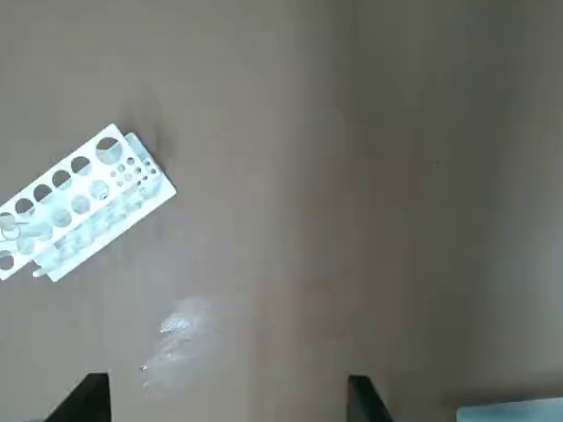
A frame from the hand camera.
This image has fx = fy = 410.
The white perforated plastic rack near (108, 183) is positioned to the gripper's left.
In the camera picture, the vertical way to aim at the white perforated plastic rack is up.
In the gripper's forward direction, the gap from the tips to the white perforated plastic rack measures 33 cm.
